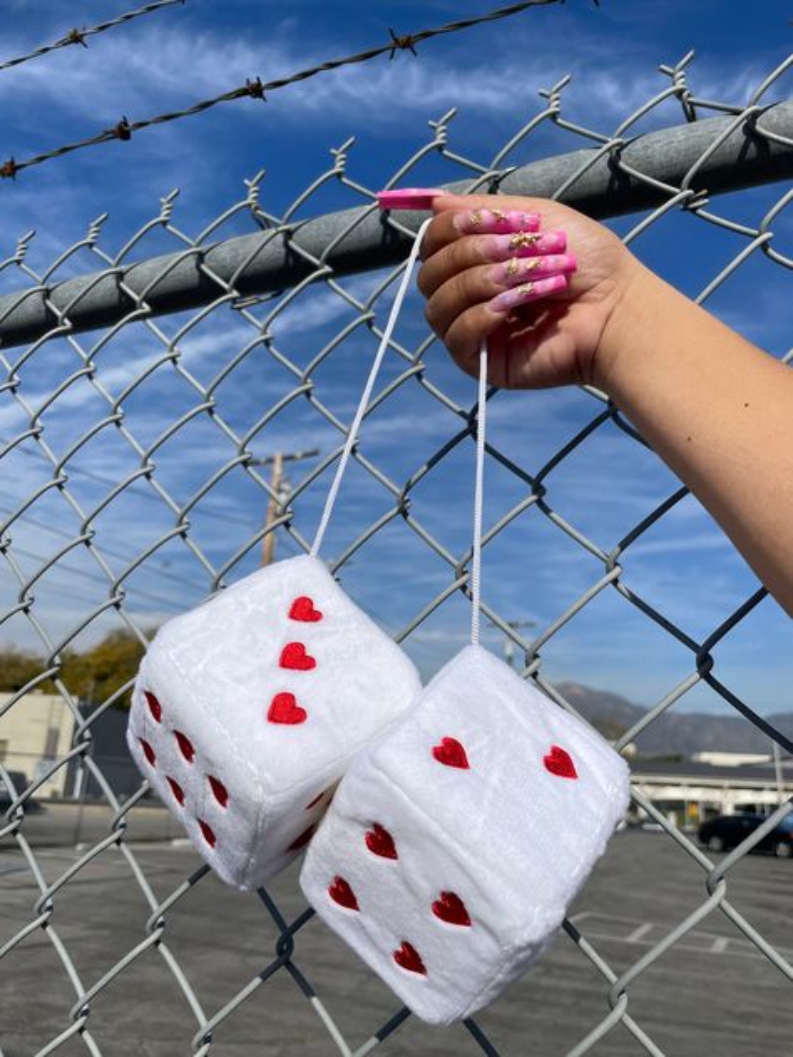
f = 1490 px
### What would you say the width of the fuzzy die located at (465, 837) is? I need it in inches. Round it. Format: JSON
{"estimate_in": 4}

### How far back from the lens is the fuzzy die located at (465, 837)? I need it in inches. Round it. Format: JSON
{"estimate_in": 20}

### Now find how far the fuzzy die located at (465, 837) is from the long pink acrylic nail located at (496, 221). I need it in inches. Round it. Format: JSON
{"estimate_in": 9}

